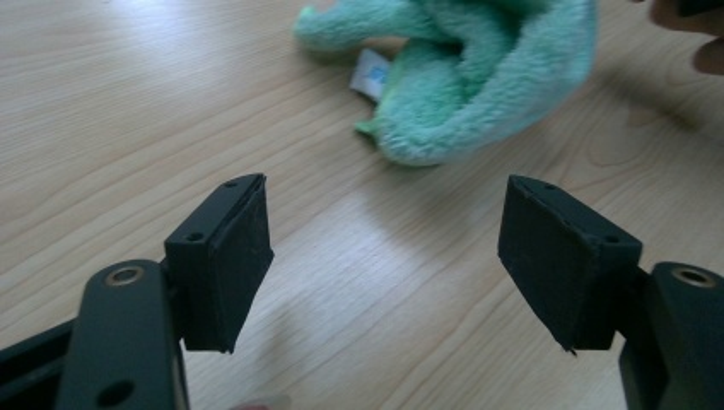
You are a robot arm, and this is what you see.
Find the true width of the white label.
0.016 m
